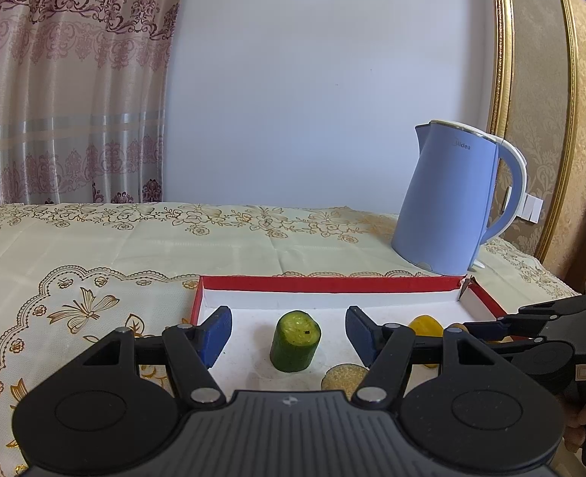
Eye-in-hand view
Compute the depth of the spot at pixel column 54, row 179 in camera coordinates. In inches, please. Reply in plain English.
I'd say 24.4 inches.

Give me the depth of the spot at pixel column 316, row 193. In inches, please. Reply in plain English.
Depth: 41.9 inches.

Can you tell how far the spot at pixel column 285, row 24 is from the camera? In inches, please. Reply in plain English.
Roughly 32.7 inches from the viewpoint.

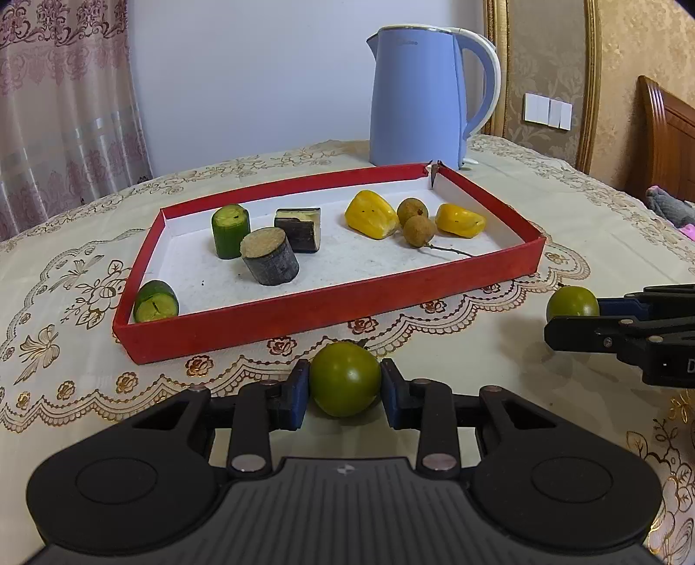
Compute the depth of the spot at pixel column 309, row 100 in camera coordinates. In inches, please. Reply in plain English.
I'd say 37.4 inches.

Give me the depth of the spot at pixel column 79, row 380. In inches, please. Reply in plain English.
Depth: 6.3 inches.

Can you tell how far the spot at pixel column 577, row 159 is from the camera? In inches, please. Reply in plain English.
Roughly 31.9 inches from the viewpoint.

